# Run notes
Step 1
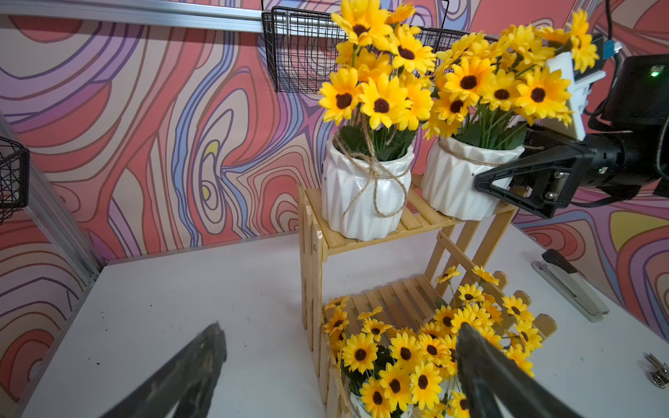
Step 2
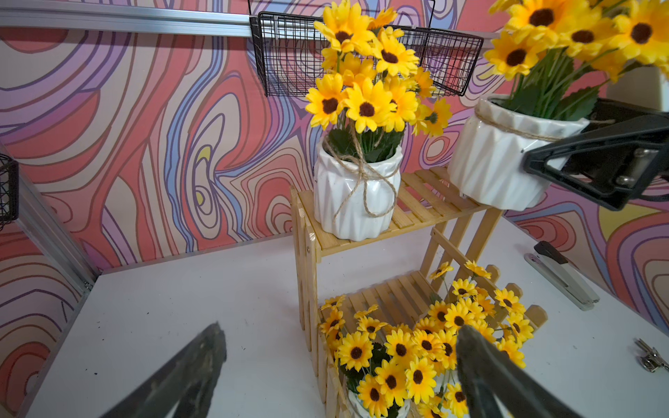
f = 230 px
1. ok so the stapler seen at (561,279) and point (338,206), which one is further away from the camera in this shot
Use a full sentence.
Of the stapler seen at (561,279) and point (338,206), the more remote from the camera is the stapler seen at (561,279).
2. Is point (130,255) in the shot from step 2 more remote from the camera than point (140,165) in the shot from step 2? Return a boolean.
true
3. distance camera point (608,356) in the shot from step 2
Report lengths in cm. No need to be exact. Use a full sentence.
The camera sees point (608,356) in the shot from step 2 at a depth of 44 centimetres.
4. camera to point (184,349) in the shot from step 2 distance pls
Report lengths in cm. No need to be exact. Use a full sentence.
In camera coordinates, point (184,349) in the shot from step 2 has a depth of 8 centimetres.
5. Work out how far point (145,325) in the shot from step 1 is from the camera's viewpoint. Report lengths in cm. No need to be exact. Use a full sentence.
Seen from the camera, point (145,325) in the shot from step 1 lies at a depth of 43 centimetres.
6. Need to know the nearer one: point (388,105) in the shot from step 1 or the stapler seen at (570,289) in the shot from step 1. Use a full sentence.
Checking point (388,105) in the shot from step 1 against the stapler seen at (570,289) in the shot from step 1, the one with less depth is point (388,105) in the shot from step 1.
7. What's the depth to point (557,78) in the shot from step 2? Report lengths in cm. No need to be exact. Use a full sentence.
Measured from the camera, point (557,78) in the shot from step 2 is 18 centimetres away.
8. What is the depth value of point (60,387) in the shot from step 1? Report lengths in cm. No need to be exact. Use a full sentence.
From the lens, point (60,387) in the shot from step 1 is about 36 centimetres away.
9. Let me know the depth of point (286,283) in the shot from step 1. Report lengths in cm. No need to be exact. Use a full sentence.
Relative to the camera, point (286,283) in the shot from step 1 sits at a depth of 53 centimetres.
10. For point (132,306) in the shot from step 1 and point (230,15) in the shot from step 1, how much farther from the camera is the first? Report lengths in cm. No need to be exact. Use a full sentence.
The depth offset of point (132,306) in the shot from step 1 relative to point (230,15) in the shot from step 1 is 8 centimetres.
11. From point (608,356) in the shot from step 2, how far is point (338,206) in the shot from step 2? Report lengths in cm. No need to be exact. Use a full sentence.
From point (608,356) in the shot from step 2 to point (338,206) in the shot from step 2 it is 61 centimetres.
